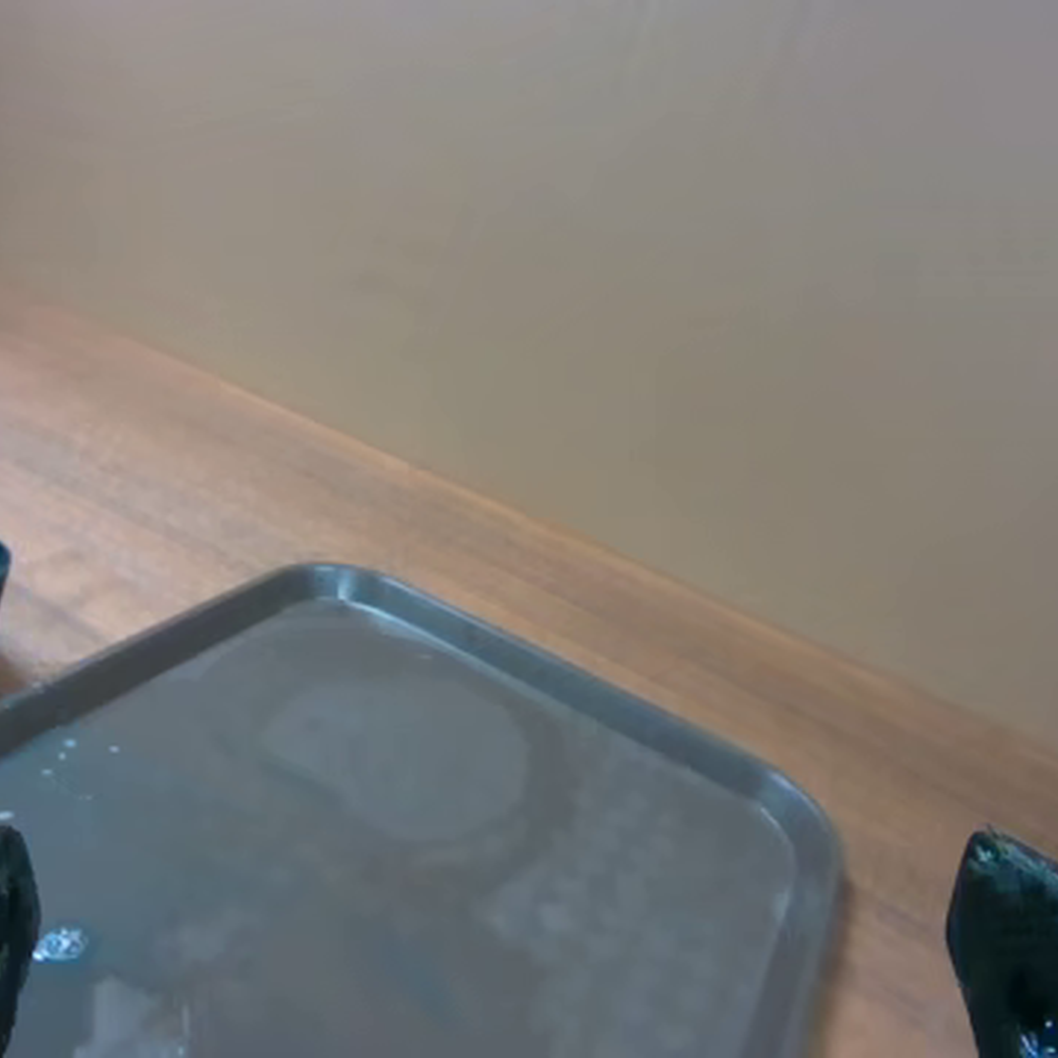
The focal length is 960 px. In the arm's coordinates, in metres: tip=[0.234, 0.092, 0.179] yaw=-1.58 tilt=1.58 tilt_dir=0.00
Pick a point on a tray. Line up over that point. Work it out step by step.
Tray: pixel (395, 850)
Spot straight below the gripper: below the picture
Error right in the picture ≈ 0.010 m
Error up in the picture ≈ 0.205 m
Picture right, in the arm's axes = (cos(yaw), sin(yaw)) = (cos(-1.58), sin(-1.58)) = (-0.009, -1.000)
Picture up, in the arm's axes = (-sin(yaw), cos(yaw)) = (1.000, -0.009)
Move = error right × picture right + error up × picture up = 0.010 × (-0.009, -1.000) + 0.205 × (1.000, -0.009) = (0.205, -0.012) m
Target = tip + move = (0.234, 0.092) + (0.205, -0.012) = (0.439, 0.080) m
Distance to move = √(0.205² + (-0.012)²) = 0.205 m
Lined up before moving (within 0.02 m)? 0.205 ≥ 0.02, so no
